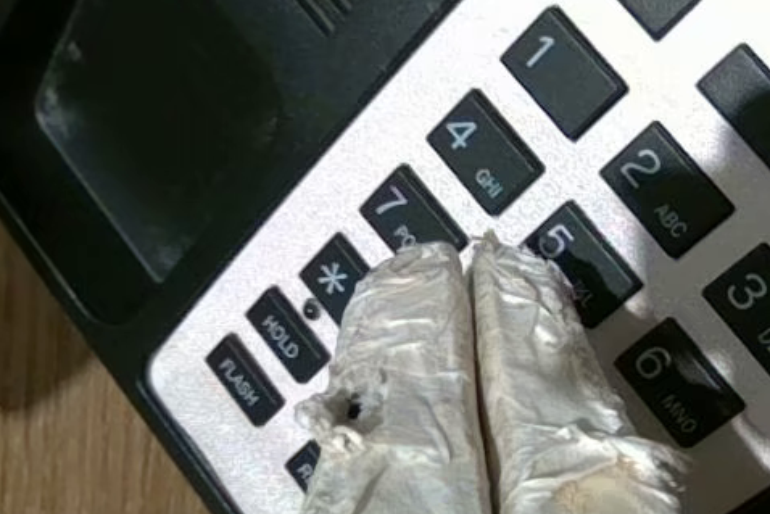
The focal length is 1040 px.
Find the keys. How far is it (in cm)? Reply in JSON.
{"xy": [629, 176], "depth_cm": 12.9}
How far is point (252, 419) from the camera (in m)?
0.170
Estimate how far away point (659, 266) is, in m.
0.130
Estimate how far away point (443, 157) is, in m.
0.141
